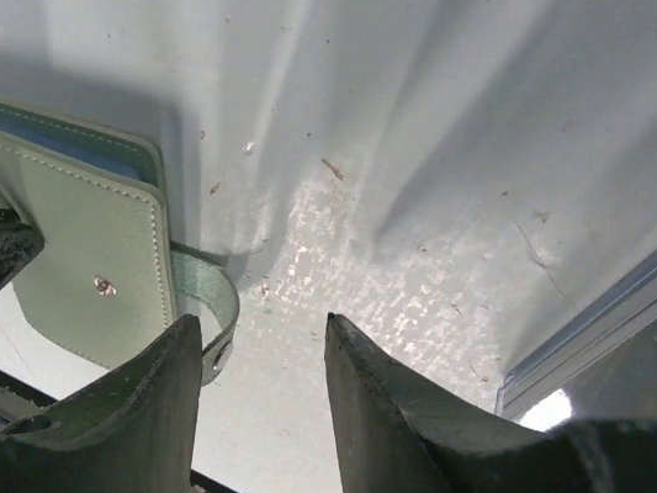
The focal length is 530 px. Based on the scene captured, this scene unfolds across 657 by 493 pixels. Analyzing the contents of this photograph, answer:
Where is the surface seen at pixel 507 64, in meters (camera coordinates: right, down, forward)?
(0.034, -0.035, 0.107)

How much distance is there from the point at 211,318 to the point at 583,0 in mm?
143

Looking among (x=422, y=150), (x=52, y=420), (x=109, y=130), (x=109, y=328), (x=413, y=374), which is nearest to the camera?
(x=52, y=420)

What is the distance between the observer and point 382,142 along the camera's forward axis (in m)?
0.126

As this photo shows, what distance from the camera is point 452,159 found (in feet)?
0.406

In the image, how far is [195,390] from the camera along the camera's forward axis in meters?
0.125

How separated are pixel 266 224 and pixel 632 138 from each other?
9.0 centimetres

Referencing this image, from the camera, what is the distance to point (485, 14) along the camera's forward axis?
0.102 metres

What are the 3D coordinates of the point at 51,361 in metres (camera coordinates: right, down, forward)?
(-0.151, 0.063, 0.270)

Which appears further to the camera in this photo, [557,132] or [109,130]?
[109,130]

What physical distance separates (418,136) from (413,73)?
0.015 metres

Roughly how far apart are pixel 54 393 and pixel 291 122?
259 mm

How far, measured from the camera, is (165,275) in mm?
160

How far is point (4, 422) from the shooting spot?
1.167 feet

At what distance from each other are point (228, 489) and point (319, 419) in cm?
13.2

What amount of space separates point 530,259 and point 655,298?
2.7 cm

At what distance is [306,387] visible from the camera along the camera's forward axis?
20.5cm

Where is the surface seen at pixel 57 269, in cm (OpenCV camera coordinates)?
(-9.7, 0.8, 17.9)

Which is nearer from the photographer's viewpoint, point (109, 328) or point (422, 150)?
point (422, 150)

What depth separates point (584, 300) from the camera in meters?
0.139

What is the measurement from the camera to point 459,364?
0.169 m

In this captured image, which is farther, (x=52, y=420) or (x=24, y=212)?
(x=24, y=212)

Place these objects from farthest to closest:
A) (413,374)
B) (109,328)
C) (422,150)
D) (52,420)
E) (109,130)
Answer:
(109,328) > (109,130) > (422,150) > (413,374) > (52,420)
